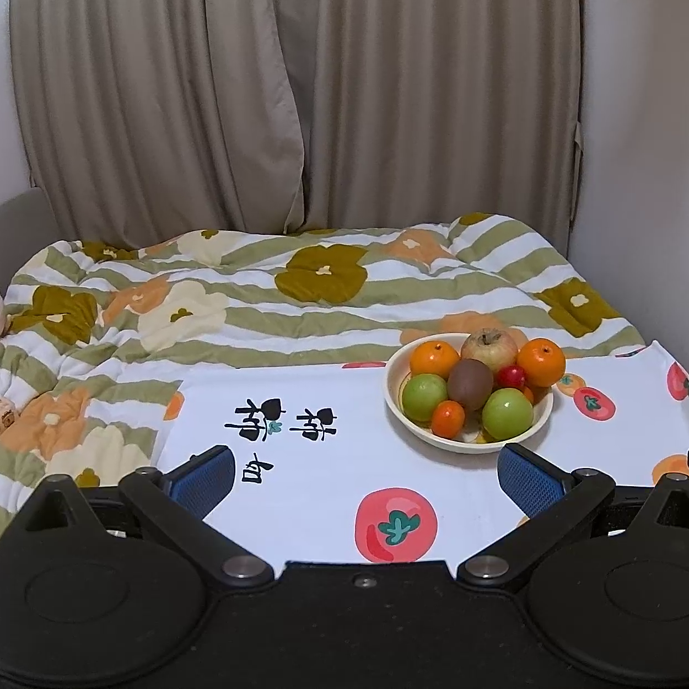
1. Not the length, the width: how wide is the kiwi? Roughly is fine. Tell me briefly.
Just about 49 mm.
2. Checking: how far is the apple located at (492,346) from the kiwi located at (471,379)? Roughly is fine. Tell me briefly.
Approximately 66 mm.
